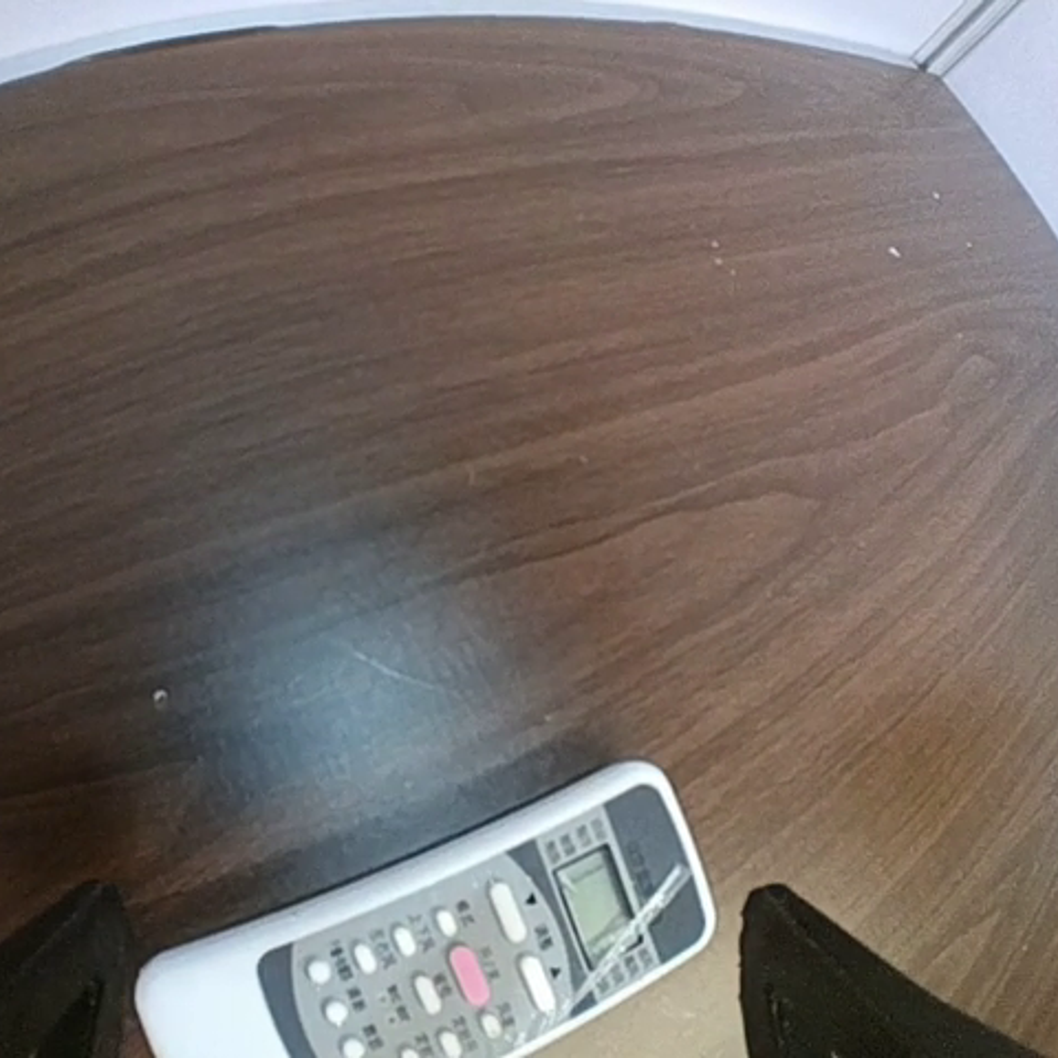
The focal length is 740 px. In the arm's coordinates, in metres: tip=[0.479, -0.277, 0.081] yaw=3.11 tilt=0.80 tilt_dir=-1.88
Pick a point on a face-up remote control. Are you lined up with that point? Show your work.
Face-up remote control: at (508, 935)
Where the gripper would land if lowered vertically: (361, 891)
Gap right in the image ≈ 0.032 m
Gap up in the image ≈ -0.011 m
Image right, in the arm's axes = (cos(yaw), sin(yaw)) = (cos(3.11), sin(3.11)) = (-1.000, 0.032)
Image up, in the arm's axes = (-sin(yaw), cos(yaw)) = (-0.032, -1.000)
Move = gap right * image right + gap up * image up = 0.032 * (-1.000, 0.032) + (-0.011) * (-0.032, -1.000) = (-0.032, 0.012) m
Target = tip + move = (0.479, -0.277) + (-0.032, 0.012) = (0.447, -0.265) m
Length of the move = sqrt((-0.032)^2 + 0.012^2) = 0.034 m
Lined up (within 0.02 m)? 0.034 >= 0.02, so no
